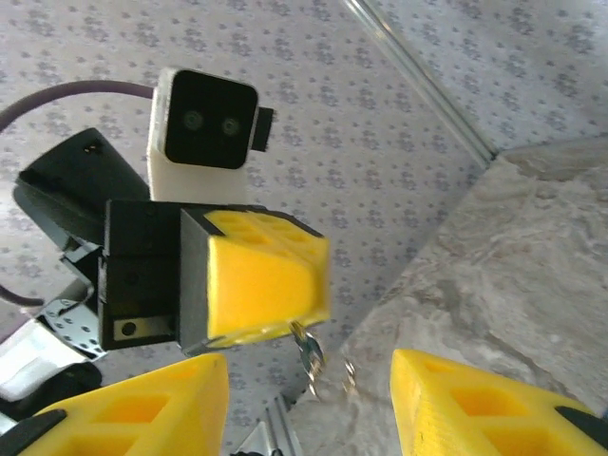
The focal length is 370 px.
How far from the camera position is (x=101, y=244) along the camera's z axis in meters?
0.22

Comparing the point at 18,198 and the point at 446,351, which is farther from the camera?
the point at 446,351

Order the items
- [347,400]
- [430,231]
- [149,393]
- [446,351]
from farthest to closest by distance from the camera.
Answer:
[430,231] → [347,400] → [446,351] → [149,393]

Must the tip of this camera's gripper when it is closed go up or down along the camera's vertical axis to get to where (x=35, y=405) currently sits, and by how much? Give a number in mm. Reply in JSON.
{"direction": "down", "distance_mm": 148}

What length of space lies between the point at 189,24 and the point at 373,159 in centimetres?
45.9

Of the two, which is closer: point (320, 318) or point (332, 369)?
point (320, 318)

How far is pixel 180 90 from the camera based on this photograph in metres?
0.16

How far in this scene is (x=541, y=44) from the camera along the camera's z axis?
0.58 metres

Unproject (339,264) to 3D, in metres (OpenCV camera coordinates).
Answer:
(0.076, 0.080, 0.824)

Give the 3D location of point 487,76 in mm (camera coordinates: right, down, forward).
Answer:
(349, -291, 704)

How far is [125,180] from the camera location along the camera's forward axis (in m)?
0.23

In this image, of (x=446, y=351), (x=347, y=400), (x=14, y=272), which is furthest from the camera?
(x=14, y=272)

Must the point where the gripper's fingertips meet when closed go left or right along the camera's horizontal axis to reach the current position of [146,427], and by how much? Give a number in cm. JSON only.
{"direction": "left", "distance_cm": 2.7}

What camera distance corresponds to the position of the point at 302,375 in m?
0.82

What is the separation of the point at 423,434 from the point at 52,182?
0.22 metres

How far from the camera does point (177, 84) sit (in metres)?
0.16

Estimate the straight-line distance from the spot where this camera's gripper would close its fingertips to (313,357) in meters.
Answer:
0.03

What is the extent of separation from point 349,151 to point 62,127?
55.6 cm

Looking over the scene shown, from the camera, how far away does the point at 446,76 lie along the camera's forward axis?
78.7 centimetres

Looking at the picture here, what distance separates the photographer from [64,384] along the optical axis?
0.39 metres

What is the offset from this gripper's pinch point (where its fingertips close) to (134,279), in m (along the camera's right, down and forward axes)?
(-0.075, -0.013, 0.068)

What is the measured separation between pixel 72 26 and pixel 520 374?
2.915ft

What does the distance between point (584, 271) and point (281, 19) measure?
0.69 meters

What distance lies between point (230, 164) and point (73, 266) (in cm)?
14.1

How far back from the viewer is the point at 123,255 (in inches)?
6.18

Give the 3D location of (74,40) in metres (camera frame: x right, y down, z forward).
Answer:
(-0.417, -0.340, 0.664)

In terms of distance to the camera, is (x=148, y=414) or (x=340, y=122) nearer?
(x=148, y=414)
